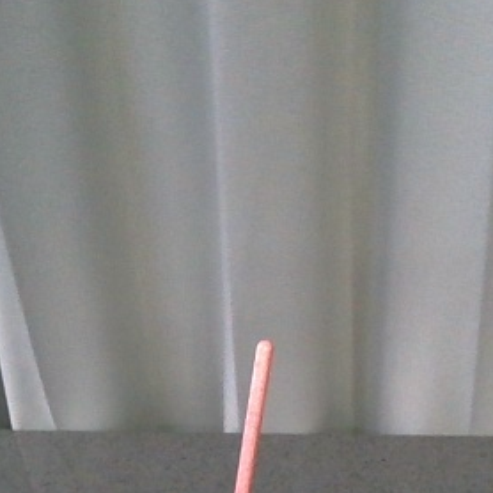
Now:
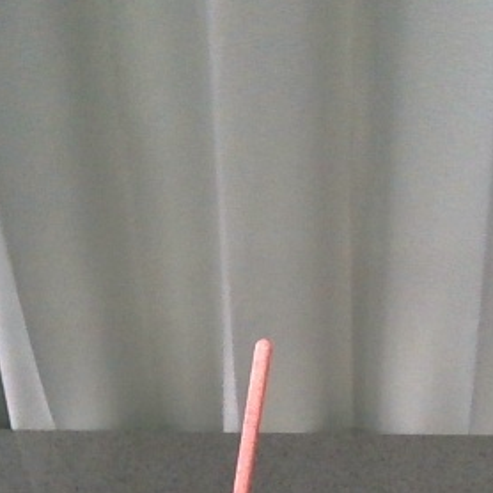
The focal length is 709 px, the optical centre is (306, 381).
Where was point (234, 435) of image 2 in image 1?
[235, 436]
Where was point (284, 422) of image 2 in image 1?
[285, 423]
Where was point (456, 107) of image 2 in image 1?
[457, 108]
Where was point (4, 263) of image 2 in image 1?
[5, 263]
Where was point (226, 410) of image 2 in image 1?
[227, 411]
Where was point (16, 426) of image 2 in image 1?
[17, 426]
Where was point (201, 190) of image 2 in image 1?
[202, 191]
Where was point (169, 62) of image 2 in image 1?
[170, 63]
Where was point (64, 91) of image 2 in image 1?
[66, 91]
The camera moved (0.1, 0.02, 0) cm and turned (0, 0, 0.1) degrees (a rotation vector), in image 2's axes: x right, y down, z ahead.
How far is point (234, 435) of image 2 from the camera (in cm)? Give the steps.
Same point in image 1: (235, 436)
Lens distortion: small
Without the rotation = (235, 436) rotated by (0, 0, -0.1) degrees = (235, 436)
Shift in x = 235 - 234 = 1 px, too small to triangulate
Depth by eye ≈ 64.4 cm
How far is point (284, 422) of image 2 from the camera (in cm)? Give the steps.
Same point in image 1: (285, 423)
Lens distortion: small
Without the rotation = (285, 423) rotated by (0, 0, -0.1) degrees = (285, 423)
Shift in x = 285 - 284 = 1 px, too small to triangulate
Depth by eye ≈ 65.0 cm
